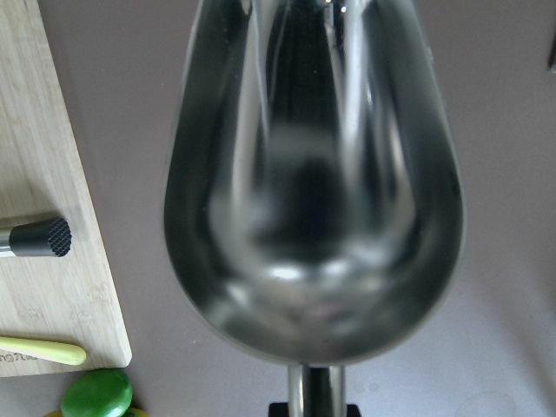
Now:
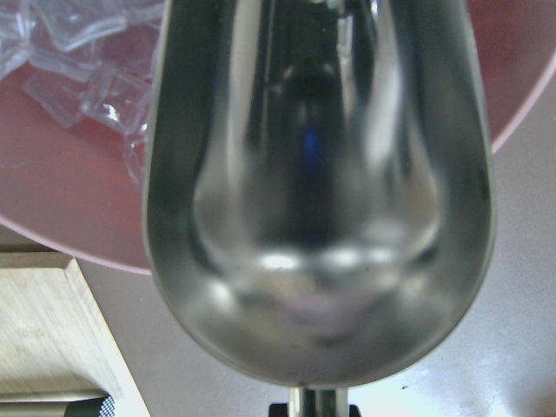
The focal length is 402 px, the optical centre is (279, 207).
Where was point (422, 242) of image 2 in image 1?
moved
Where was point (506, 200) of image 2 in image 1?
out of view
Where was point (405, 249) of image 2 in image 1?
moved
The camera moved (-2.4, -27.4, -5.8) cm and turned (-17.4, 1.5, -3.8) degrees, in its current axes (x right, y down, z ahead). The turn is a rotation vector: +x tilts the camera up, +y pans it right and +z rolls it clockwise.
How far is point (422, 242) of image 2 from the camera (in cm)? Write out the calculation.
Match in image 1: it moved, so can't triangulate
Depth by eye: about 10.4 cm
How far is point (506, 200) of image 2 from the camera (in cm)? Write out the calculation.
Match in image 1: out of view, so can't triangulate
Depth by eye: about 26.3 cm
